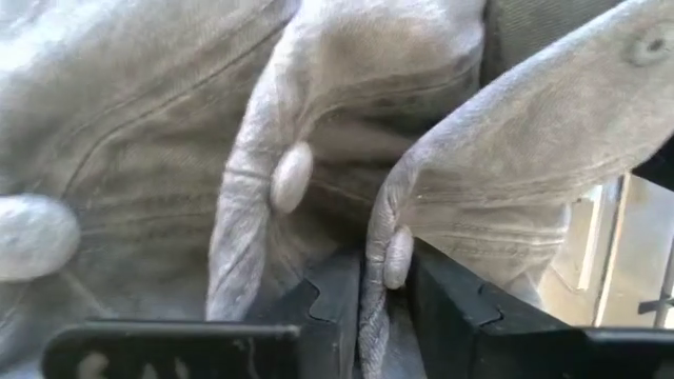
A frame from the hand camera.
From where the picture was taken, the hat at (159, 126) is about 3.2 inches away.
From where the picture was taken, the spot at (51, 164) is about 3.0 inches away.
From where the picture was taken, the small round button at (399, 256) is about 3.4 inches away.
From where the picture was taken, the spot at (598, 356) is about 1.4 inches away.
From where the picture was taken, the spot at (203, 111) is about 3.3 inches away.
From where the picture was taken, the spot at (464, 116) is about 3.2 inches away.
